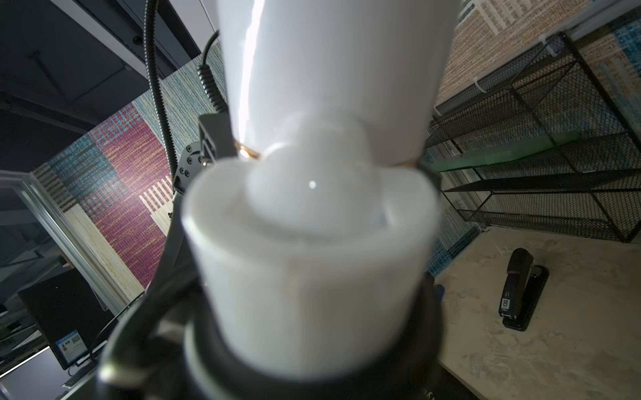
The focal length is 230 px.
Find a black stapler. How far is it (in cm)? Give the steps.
Pixel: (526, 279)
Endpoints: (507, 327), (532, 257)
Span in pixels = sqrt((532 - 507)^2 + (327 - 257)^2) = 74 px
Actual span ≈ 15.2 cm
Distance = focal length * actual span / span in pixels = 230 * 15.2 / 74 = 47.2 cm
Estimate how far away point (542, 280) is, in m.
0.47
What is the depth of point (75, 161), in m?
0.64
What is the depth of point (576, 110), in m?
0.41
